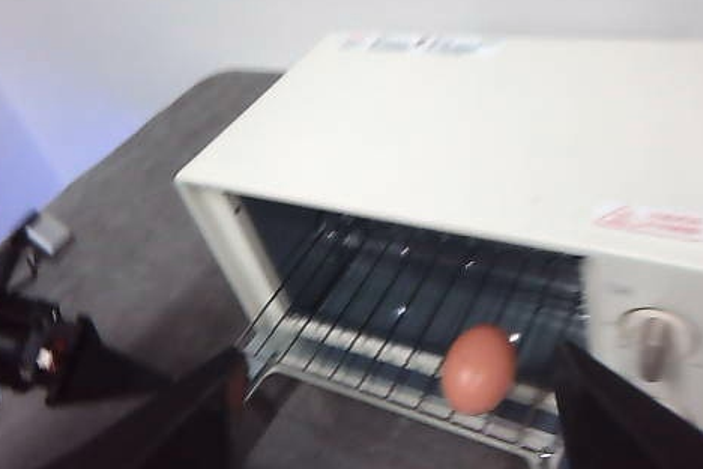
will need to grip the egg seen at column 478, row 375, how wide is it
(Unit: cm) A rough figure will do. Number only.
5

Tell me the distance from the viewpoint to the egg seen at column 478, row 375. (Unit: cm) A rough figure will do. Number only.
42

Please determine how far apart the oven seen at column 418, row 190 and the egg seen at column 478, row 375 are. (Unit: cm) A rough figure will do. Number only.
12

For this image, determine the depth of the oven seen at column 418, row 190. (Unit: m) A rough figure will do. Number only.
0.40

